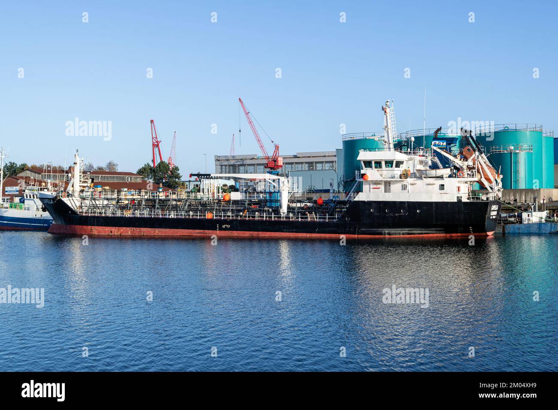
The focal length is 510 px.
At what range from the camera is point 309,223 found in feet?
234

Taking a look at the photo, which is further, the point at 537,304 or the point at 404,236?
the point at 404,236

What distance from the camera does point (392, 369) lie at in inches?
937

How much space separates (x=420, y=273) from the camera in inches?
1731

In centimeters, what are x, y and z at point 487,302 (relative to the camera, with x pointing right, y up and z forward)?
(1421, -669, 3466)

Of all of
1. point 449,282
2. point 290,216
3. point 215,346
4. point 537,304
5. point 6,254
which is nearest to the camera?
point 215,346

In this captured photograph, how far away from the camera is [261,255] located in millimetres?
55469

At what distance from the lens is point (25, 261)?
174ft

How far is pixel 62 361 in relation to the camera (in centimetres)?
2500

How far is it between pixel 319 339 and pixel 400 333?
462cm

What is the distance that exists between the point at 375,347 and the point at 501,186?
5323 centimetres

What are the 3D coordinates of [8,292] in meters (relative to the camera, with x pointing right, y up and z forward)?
(-20.75, -6.74, 39.03)

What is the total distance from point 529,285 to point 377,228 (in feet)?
96.6

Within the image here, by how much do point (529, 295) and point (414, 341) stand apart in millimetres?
14110

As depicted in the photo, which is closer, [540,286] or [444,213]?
[540,286]

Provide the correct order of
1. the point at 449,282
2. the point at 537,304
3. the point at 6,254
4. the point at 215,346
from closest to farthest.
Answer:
the point at 215,346, the point at 537,304, the point at 449,282, the point at 6,254

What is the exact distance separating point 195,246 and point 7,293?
28.2m

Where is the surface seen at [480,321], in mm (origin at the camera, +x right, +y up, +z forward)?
(12036, -6986, 30359)

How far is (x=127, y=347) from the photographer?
87.6 ft

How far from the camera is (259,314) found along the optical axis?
32219mm

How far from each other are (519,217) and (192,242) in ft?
164

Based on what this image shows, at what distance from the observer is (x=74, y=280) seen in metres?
43.3

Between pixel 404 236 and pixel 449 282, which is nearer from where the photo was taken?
pixel 449 282
